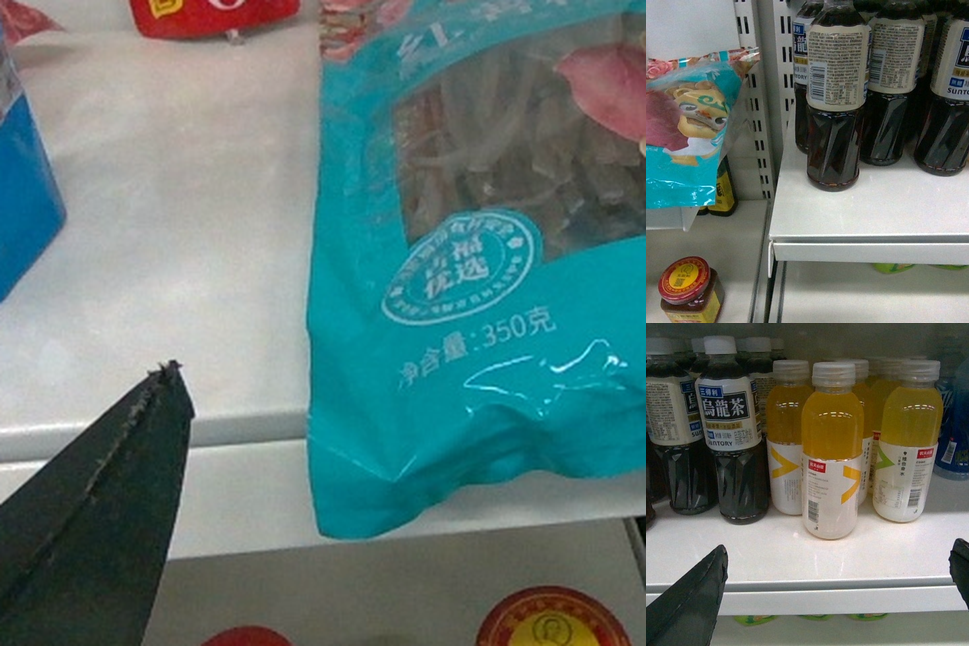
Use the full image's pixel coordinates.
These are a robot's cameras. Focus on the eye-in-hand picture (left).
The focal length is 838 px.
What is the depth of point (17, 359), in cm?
23.2
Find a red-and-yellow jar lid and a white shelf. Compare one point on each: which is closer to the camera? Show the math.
Red-and-yellow jar lid: pixel (554, 642), depth: about 35.0 cm
White shelf: pixel (164, 257), depth: about 27.4 cm
Compare the depths: 27.4 < 35.0
Answer: white shelf
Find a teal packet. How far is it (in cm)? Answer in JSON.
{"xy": [642, 257], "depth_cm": 19.7}
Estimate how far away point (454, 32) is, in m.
0.356
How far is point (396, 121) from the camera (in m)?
0.303
